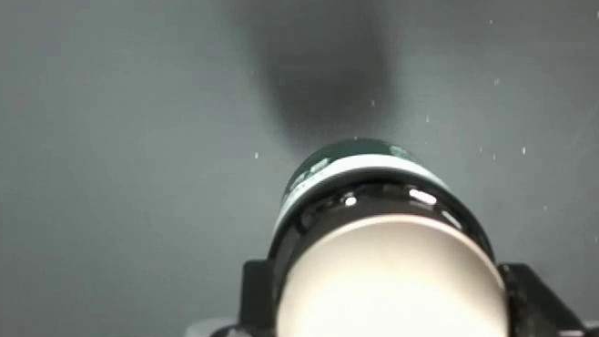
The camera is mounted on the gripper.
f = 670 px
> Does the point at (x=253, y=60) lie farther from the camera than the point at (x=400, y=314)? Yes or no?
yes
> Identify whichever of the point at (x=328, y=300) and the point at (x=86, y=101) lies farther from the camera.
the point at (x=86, y=101)
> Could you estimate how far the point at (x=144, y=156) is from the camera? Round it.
36 cm
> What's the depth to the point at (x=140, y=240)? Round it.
37 cm
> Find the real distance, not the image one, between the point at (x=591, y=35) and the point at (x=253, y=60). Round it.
17 cm
